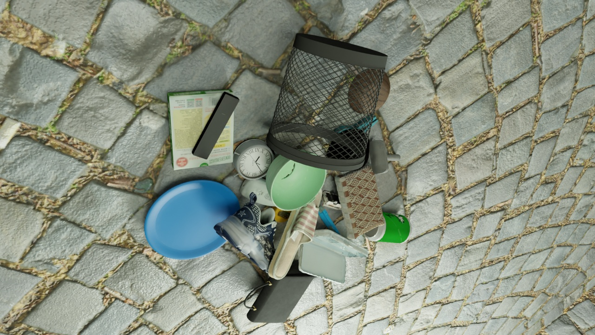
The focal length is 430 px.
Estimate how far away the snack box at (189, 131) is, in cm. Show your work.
Opposite edges: (201, 90), (201, 166)
Real size parallel to the image plane ≈ 16.0 cm
Apparent size = 166 − 90 = 76 px
Distance from the camera = focal length × real size / apparent size = 430 × 16.0 / 76 = 90.5 cm
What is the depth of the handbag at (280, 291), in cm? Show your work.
Opposite edges: (296, 260), (256, 322)
Real size parallel to the image plane ≈ 20.5 cm
Apparent size = √((296 − 256)² + (322 − 260)²) = 74 px
Distance from the camera = focal length × real size / apparent size = 430 × 20.5 / 74 = 119.1 cm
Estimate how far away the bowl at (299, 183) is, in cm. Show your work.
Opposite edges: (266, 172), (320, 190)
Real size parallel to the image plane ≈ 13.1 cm
Apparent size = √((320 − 266)² + (190 − 172)²) = 57 px
Distance from the camera = focal length × real size / apparent size = 430 × 13.1 / 57 = 98.8 cm
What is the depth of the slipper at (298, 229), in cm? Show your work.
Opposite edges: (319, 191), (284, 277)
Real size parallel to the image plane ≈ 23.8 cm
Apparent size = √((319 − 284)² + (277 − 191)²) = 93 px
Distance from the camera = focal length × real size / apparent size = 430 × 23.8 / 93 = 110.0 cm
